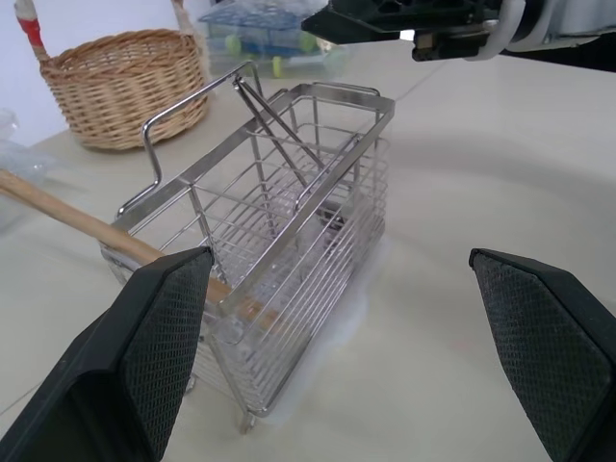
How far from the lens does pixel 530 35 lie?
0.757ft

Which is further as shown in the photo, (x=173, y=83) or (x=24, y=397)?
(x=173, y=83)

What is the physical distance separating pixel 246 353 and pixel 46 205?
115 millimetres

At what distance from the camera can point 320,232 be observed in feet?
0.77

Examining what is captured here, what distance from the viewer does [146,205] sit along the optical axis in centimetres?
20.1

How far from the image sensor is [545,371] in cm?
7.1

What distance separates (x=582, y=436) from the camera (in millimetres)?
62

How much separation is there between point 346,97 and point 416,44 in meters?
0.06

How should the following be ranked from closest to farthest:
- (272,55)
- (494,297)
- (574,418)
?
(574,418), (494,297), (272,55)

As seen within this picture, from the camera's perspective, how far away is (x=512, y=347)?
0.08m

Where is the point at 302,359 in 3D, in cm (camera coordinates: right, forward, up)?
(-0.4, 27.2, -9.1)

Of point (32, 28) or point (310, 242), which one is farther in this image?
point (32, 28)

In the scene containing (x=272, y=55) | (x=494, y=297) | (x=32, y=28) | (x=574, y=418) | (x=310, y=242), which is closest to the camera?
(x=574, y=418)

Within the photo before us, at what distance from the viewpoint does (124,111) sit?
18.13 inches

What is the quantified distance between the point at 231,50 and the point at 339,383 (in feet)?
1.91

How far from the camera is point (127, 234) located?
7.10 inches

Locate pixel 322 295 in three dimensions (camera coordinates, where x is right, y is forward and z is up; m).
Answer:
(0.010, 0.273, -0.045)

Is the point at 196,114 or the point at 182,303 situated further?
the point at 196,114

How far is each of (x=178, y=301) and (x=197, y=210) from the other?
16.8 cm

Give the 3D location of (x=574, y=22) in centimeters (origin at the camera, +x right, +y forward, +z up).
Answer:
(15.8, 22.7, 12.5)

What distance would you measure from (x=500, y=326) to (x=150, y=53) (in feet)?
2.06

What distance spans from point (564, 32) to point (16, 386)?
0.43 meters

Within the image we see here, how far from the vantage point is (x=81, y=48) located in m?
0.54
